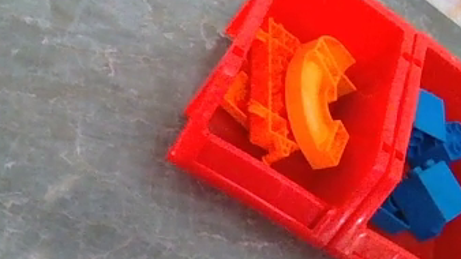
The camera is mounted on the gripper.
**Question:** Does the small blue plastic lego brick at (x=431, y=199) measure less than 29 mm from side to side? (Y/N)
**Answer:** N.

